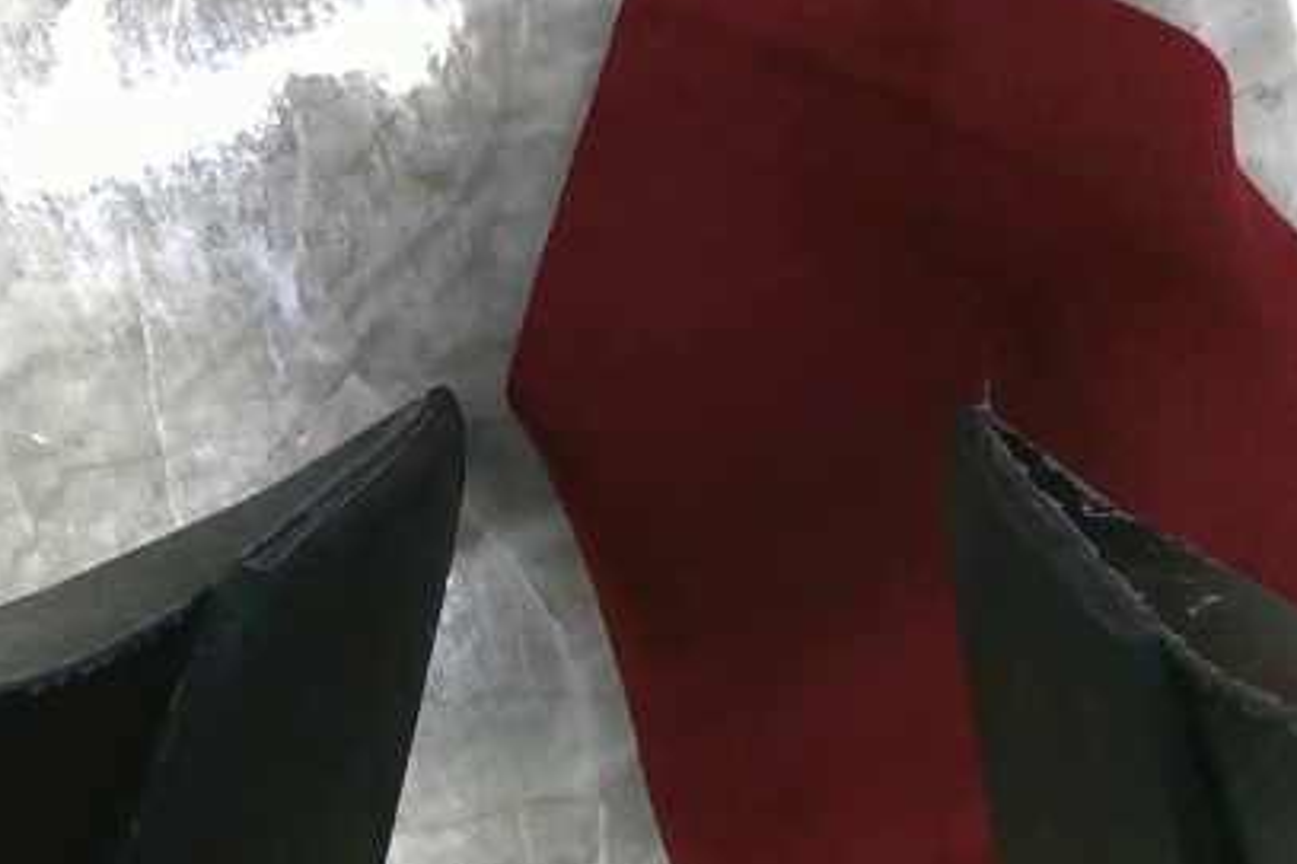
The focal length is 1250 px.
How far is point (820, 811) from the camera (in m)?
0.17
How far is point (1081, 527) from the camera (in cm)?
10.3
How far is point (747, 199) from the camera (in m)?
0.15
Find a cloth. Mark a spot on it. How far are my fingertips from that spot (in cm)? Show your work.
Where the fingertips would meet: at (697, 434), depth ≈ 14.9 cm
Cloth: at (897, 180), depth ≈ 15.5 cm
Ahead = object depth − fingertip depth = 15.5 − 14.9 = 0.6 cm
Right of the fingertips ≈ 2.4 cm
Down from the fingertips ≈ -3.1 cm
Total distance = √(ahead² + right² + down²) = √(0.6² + 2.4² + (-3.1)²) = 4.0 cm
